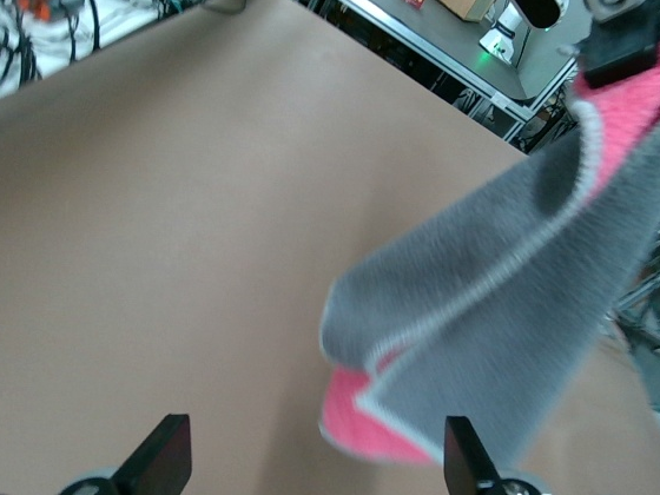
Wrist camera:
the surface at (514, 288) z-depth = 0.20 m.
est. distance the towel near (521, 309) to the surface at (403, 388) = 0.07 m.
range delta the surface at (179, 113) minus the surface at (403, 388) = 0.54 m.
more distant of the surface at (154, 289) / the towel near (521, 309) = The surface at (154, 289).
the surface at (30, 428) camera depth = 0.37 m.
